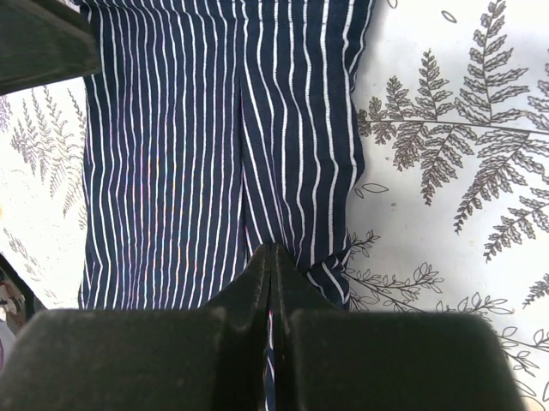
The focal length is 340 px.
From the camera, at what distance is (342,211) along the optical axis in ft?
0.420

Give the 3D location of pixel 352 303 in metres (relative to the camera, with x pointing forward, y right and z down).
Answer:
(0.141, 0.032, 0.039)

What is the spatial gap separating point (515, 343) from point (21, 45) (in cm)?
19.2

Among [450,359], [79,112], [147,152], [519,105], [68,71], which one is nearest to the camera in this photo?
[450,359]

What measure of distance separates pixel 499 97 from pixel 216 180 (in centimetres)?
11.3

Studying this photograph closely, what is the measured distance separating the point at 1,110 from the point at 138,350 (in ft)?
1.062

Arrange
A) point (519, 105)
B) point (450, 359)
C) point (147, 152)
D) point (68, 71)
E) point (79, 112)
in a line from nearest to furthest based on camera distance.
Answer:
1. point (450, 359)
2. point (519, 105)
3. point (68, 71)
4. point (147, 152)
5. point (79, 112)

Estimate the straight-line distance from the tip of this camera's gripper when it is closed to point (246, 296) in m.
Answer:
0.062

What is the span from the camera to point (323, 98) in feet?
0.389

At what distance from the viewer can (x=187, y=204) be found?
0.174 m

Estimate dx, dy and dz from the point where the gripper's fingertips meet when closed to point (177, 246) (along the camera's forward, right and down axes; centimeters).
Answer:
(3.7, -5.3, 0.1)

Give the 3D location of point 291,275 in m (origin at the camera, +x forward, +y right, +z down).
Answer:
(0.105, 0.005, 0.020)

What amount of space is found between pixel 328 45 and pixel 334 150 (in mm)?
35

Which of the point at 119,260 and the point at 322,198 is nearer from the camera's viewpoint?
the point at 322,198

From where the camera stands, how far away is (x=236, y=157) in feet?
0.486

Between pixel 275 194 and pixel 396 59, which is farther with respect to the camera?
pixel 275 194

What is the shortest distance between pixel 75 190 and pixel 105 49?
0.354 ft

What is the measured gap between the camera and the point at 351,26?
107 millimetres

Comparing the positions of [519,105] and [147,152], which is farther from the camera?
[147,152]

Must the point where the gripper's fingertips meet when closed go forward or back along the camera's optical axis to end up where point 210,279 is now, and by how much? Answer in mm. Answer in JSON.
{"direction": "forward", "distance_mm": 29}

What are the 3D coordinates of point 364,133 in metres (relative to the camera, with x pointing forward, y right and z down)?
(0.119, 0.032, -0.027)

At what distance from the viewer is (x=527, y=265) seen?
103 mm

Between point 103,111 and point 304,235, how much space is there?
0.455 feet

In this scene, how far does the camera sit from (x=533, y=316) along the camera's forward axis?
106mm

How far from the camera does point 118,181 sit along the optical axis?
7.82 inches

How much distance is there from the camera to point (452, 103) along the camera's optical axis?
10.2 cm

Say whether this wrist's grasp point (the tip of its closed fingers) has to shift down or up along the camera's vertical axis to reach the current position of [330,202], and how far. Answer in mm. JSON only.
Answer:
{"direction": "up", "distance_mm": 22}
